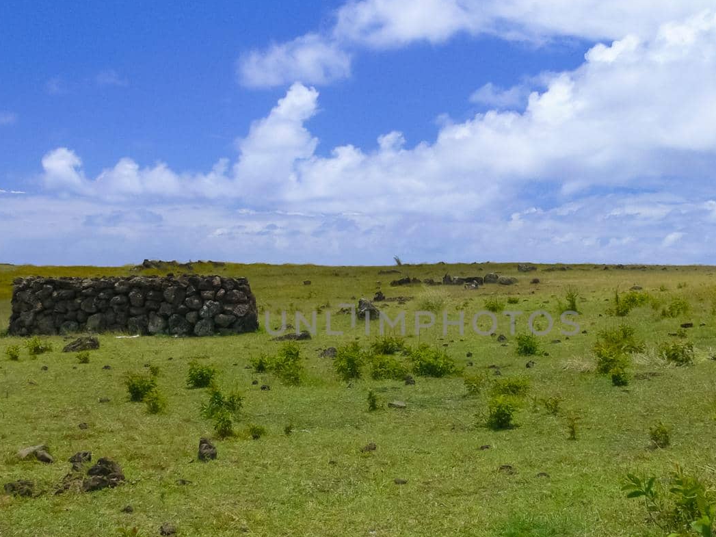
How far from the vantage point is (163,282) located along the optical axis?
80.7 feet

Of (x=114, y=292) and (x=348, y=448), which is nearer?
(x=348, y=448)

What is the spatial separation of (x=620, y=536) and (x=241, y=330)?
18.9 meters

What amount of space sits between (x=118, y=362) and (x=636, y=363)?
11761 millimetres

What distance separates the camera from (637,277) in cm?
4009

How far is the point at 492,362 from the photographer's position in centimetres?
1679

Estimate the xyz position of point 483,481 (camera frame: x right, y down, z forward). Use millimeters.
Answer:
(1334, 2280, 7931)

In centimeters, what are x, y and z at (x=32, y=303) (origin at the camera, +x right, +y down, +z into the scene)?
(-1030, 115, 2512)

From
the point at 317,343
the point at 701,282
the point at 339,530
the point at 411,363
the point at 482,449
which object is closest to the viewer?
the point at 339,530

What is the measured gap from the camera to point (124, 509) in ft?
24.5

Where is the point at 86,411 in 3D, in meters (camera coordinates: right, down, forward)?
(-4.41, 2.35, 12.71)

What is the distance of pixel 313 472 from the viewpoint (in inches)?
340

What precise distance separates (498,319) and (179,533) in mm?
18638

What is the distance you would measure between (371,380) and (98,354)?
7.80 m

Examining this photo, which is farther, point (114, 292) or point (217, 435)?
point (114, 292)

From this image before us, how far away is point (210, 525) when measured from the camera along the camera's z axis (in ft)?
22.8

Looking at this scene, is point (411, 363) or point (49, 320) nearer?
point (411, 363)

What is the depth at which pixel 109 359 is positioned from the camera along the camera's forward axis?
1875 cm

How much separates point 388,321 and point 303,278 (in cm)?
2500

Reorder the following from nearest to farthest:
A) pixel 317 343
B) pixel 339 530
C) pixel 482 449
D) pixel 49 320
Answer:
pixel 339 530, pixel 482 449, pixel 317 343, pixel 49 320

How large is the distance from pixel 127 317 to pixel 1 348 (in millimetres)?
4486

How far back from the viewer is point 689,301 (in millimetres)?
23966

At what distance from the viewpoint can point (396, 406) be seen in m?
12.4
